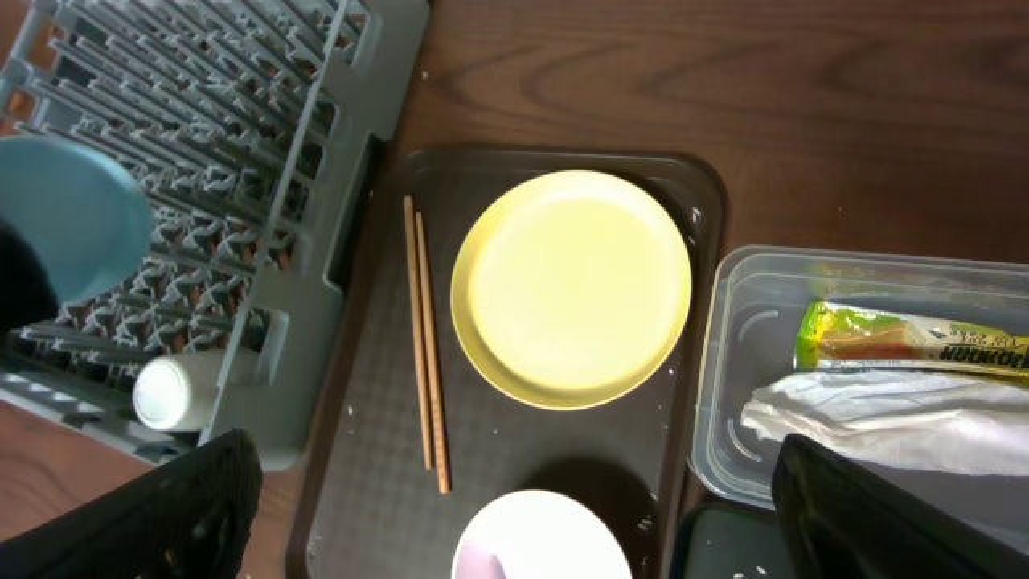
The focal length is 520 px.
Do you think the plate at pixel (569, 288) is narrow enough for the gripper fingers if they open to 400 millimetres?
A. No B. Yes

B.

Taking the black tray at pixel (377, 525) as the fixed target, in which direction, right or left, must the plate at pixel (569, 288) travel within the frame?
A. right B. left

B.

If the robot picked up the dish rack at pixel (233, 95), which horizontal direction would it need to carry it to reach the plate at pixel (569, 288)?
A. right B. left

A.

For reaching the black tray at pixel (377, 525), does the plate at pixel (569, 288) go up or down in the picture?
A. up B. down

B.

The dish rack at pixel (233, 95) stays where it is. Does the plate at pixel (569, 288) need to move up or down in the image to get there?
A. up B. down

A.

